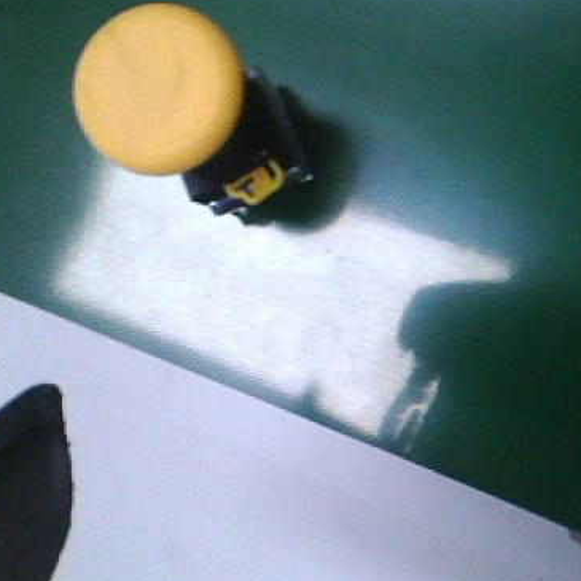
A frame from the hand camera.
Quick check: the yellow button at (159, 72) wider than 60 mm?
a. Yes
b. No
b.
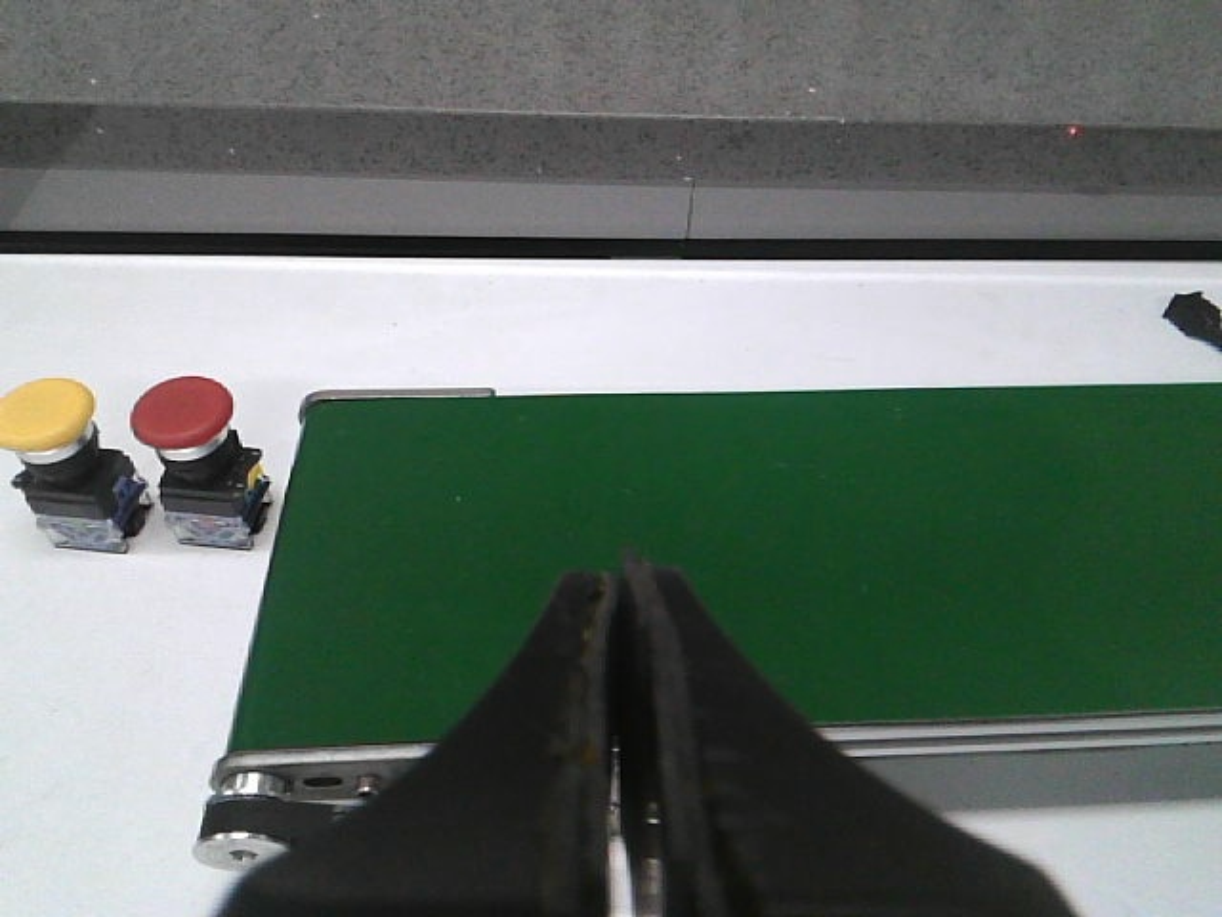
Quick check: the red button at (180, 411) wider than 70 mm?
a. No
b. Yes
a.
